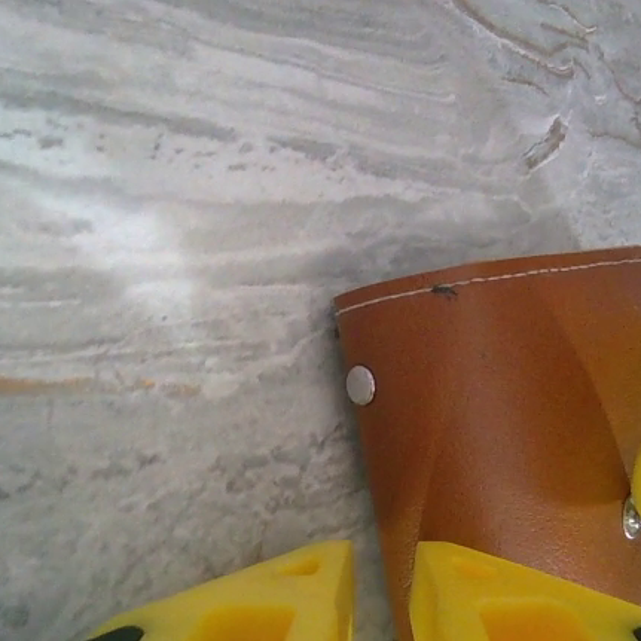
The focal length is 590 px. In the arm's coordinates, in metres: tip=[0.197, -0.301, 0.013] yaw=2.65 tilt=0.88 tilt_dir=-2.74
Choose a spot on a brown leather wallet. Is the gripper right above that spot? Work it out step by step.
Brown leather wallet: pixel (522, 371)
Where the gripper would land: (381, 568)
Offset right in the picture ≈ 0.019 m
Offset up in the picture ≈ 0.032 m
Picture right, in the arm's axes = (cos(yaw), sin(yaw)) = (cos(2.65), sin(2.65)) = (-0.882, 0.472)
Picture up, in the arm's axes = (-sin(yaw), cos(yaw)) = (-0.472, -0.882)
Move = offset right × picture right + offset up × picture up = 0.019 × (-0.882, 0.472) + 0.032 × (-0.472, -0.882) = (-0.032, -0.019) m
Target = tip + move = (0.197, -0.301) + (-0.032, -0.019) = (0.165, -0.320) m
Length of the move = √((-0.032)² + (-0.019)²) = 0.037 m
Lined up (within 0.02 m)? 0.037 ≥ 0.02, so no
